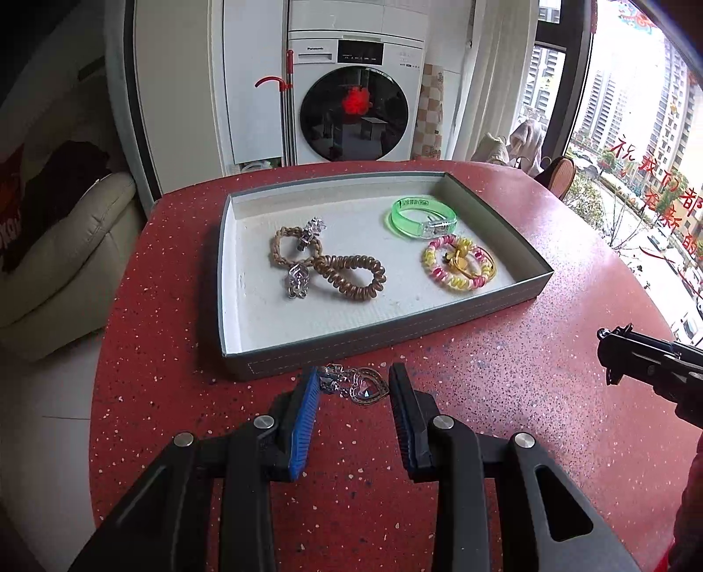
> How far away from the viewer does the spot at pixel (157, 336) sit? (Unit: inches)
It's roughly 7.4 inches from the lens.
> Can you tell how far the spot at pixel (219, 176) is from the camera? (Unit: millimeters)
799 millimeters or so.
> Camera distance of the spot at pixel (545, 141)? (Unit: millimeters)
Estimated at 831 millimeters.
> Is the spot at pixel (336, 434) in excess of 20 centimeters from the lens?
Nope.
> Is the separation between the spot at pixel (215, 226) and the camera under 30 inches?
Yep.
